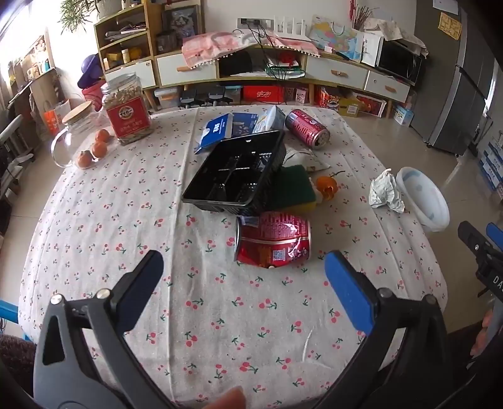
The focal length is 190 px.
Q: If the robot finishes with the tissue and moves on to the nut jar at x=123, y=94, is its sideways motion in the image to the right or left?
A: left
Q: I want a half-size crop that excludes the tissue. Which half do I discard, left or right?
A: right
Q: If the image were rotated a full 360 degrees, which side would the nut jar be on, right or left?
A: left
